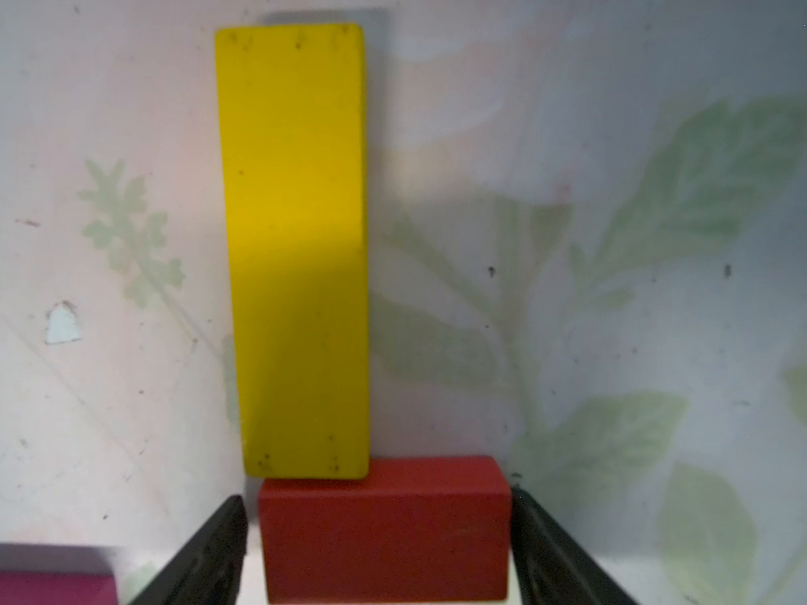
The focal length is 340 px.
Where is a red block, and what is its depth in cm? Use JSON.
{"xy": [383, 528], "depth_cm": 7.9}
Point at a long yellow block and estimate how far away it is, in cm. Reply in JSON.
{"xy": [295, 248], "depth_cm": 7.4}
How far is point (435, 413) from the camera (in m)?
0.093
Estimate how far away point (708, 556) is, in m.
0.095
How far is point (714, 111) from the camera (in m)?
0.079
